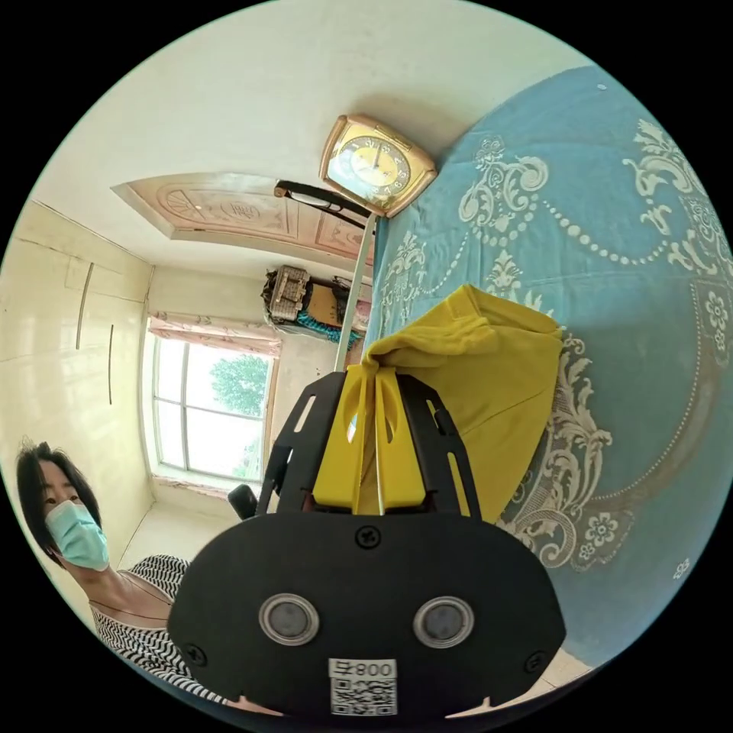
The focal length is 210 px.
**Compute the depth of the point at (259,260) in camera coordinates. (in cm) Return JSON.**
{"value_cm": 177.0}

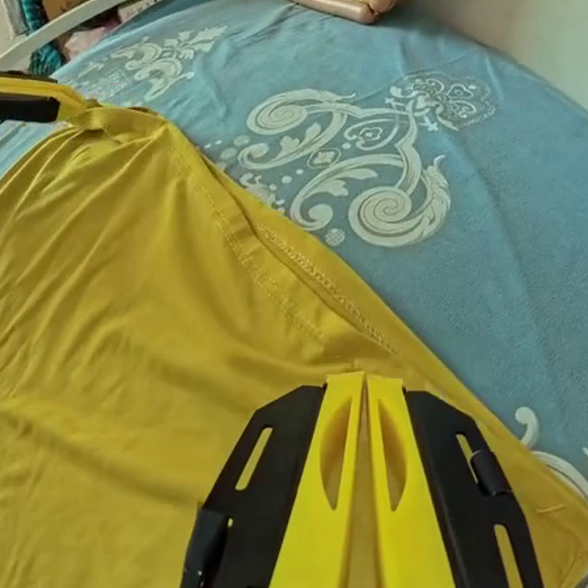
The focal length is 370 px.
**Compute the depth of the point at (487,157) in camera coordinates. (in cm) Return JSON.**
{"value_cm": 29.5}

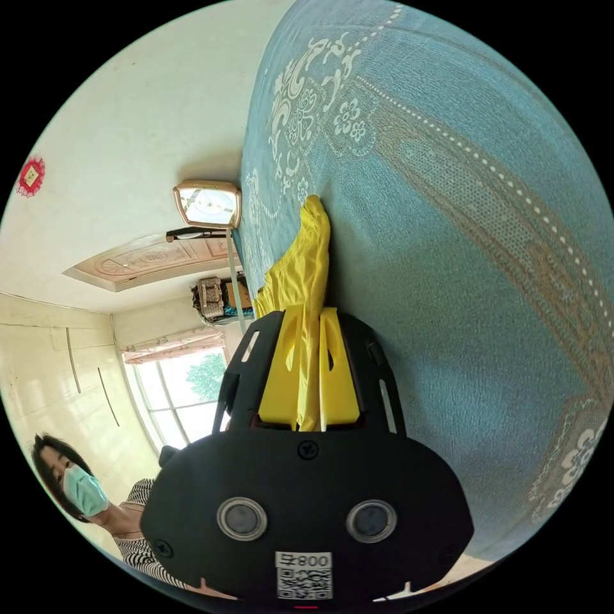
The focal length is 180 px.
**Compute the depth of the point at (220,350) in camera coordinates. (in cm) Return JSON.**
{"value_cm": 283.3}

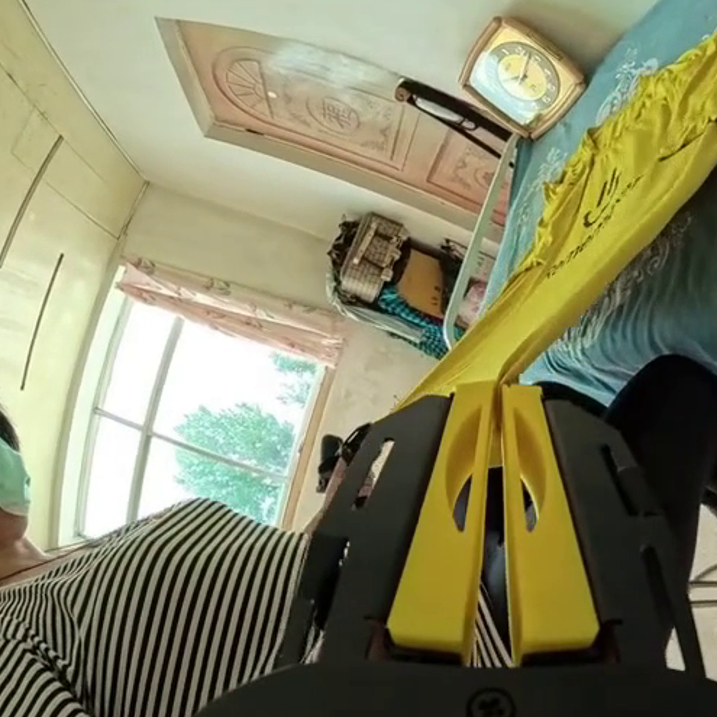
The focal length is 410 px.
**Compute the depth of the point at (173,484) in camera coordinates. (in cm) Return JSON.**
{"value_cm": 344.7}

